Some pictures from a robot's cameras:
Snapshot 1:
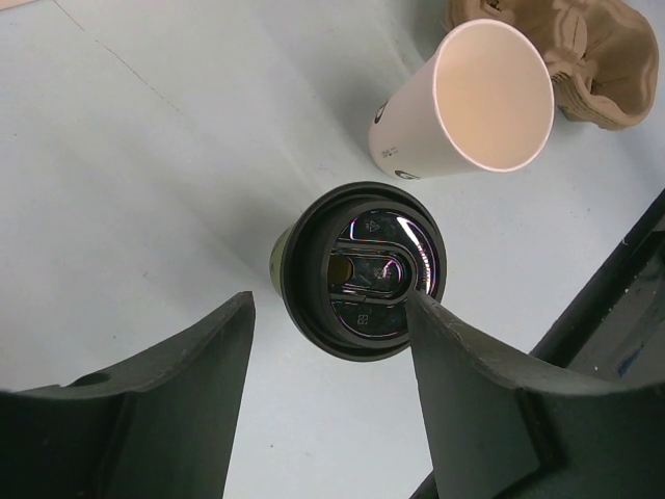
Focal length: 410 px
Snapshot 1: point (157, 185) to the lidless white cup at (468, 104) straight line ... 22.1 cm
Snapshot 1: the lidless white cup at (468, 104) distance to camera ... 28.5 cm
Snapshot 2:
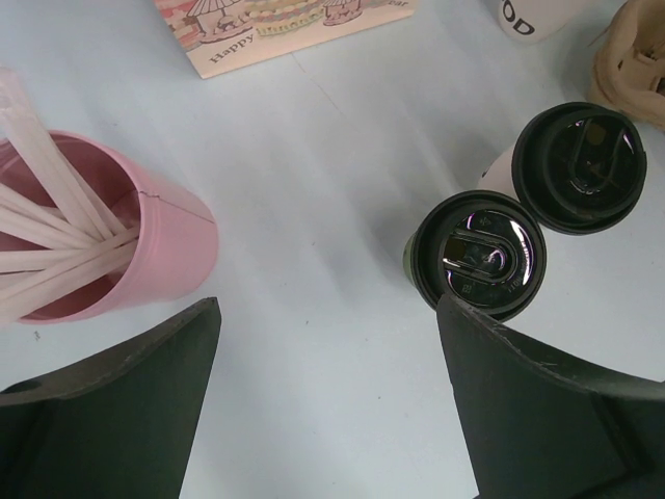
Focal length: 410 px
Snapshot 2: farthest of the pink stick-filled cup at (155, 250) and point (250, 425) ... point (250, 425)
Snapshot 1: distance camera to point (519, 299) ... 37.7 cm
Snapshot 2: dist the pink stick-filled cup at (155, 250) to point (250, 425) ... 20.3 cm
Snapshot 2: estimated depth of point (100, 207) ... 26.0 cm
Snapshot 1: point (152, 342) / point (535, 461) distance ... 25.8 cm
